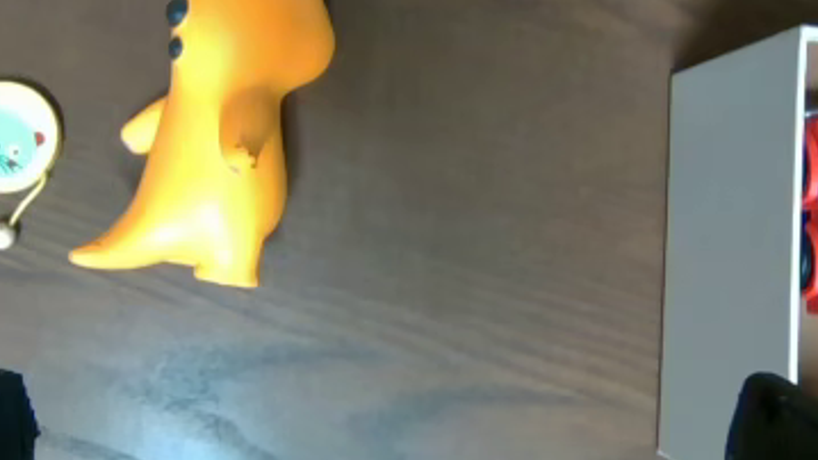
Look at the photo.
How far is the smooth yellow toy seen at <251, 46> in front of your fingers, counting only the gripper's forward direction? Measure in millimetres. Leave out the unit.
211
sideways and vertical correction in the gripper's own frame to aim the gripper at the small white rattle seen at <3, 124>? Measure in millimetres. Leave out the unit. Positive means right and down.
[-166, 64]
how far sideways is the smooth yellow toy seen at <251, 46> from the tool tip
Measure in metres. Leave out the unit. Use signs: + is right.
-0.047
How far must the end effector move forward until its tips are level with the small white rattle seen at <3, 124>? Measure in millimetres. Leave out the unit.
233
